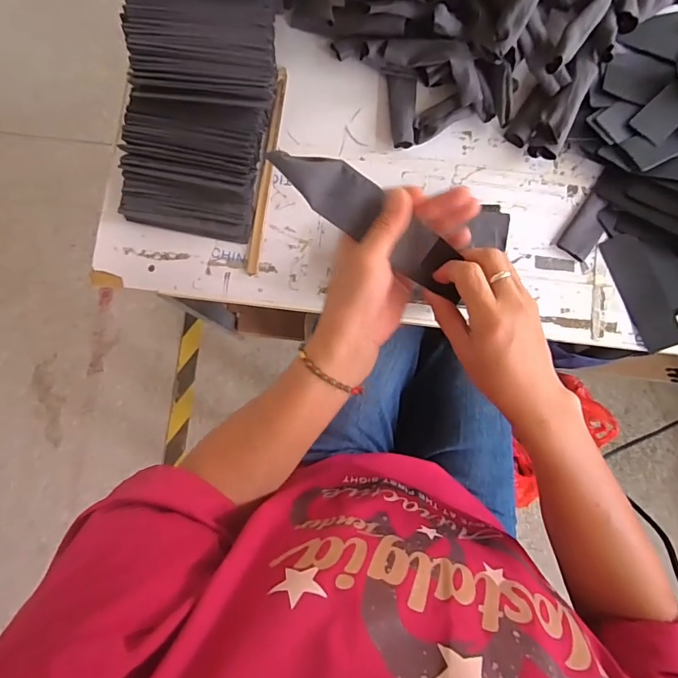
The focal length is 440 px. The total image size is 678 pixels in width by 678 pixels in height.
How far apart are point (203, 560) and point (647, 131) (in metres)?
0.680

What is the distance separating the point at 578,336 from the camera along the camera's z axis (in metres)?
0.554

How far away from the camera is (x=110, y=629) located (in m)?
0.221

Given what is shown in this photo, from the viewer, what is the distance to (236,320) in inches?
45.56

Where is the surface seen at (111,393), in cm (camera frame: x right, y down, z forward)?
(-66.3, 15.8, 128.9)

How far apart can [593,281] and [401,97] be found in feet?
1.114

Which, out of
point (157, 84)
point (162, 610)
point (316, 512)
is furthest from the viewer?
point (157, 84)

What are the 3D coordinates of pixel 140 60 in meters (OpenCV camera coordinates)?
(-0.216, -0.304, 0.479)

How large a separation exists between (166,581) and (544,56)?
63.9 cm

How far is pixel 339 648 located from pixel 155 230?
483mm

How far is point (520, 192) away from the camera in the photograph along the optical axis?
0.573 metres

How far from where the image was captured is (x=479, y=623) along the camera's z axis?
27.6 centimetres

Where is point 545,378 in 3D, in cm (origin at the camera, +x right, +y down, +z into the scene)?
(15.9, 3.1, 34.3)

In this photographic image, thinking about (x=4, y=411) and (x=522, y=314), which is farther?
(x=4, y=411)

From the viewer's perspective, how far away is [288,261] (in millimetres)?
549

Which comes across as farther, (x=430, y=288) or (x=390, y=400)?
(x=390, y=400)

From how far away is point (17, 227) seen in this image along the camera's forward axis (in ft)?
4.342

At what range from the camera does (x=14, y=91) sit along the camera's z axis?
157.4 cm

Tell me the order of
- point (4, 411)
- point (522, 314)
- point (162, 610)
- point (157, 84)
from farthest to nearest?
point (4, 411) > point (157, 84) > point (522, 314) > point (162, 610)

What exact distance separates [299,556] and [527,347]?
220 millimetres

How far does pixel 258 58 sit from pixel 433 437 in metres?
0.511

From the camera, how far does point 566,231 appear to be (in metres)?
0.561

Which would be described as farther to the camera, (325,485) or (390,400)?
(390,400)
